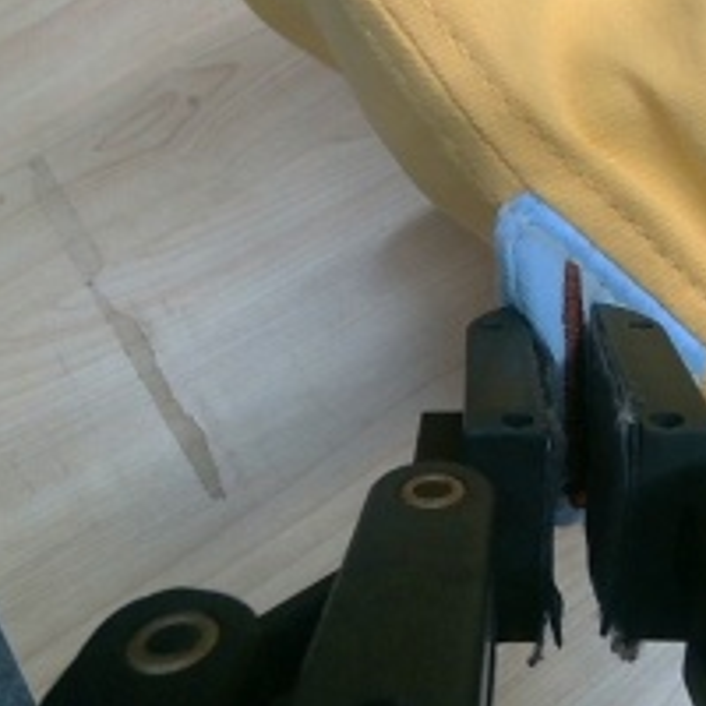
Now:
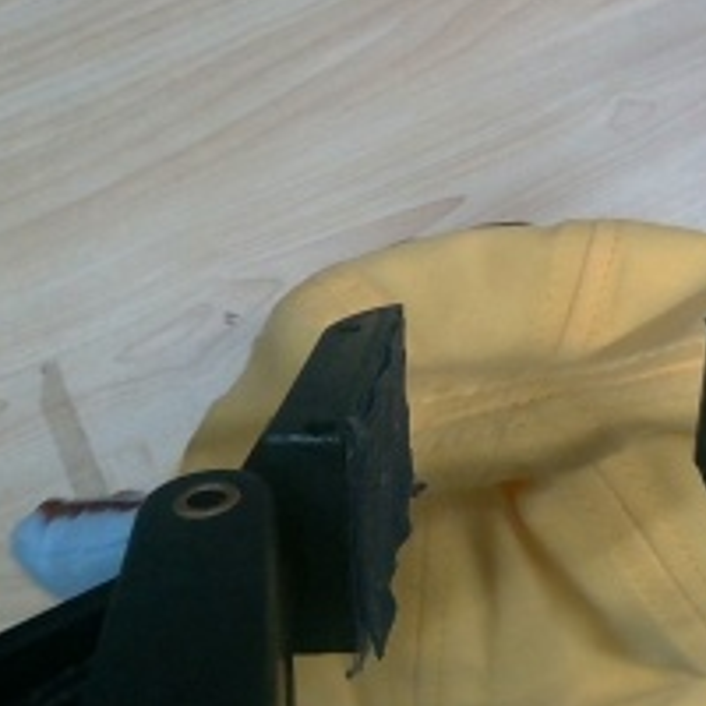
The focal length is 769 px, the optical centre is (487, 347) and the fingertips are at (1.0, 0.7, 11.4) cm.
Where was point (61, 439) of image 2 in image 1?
[68, 244]
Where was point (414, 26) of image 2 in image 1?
out of view
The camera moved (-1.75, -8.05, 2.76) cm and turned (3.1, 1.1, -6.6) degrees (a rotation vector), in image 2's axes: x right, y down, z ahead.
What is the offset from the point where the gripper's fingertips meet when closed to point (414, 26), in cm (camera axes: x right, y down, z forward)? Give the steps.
Same point in image 1: out of view, so can't triangulate
Depth by eye ~ 30.6 cm
Right of the camera = (x - centre x) * depth / focal length = (414 - 487) * 30.6 / 769 = -2.9 cm
Down from the camera = (y - centre y) * depth / focal length = (26 - 347) * 30.6 / 769 = -12.8 cm
From the fingertips = (right, down, depth) - fingertips = (-2.9, -12.8, 30.6) - (1.0, 0.7, 11.4) = (-3.9, -13.5, 19.2) cm
If I closed now, would that point be between the fingertips? no
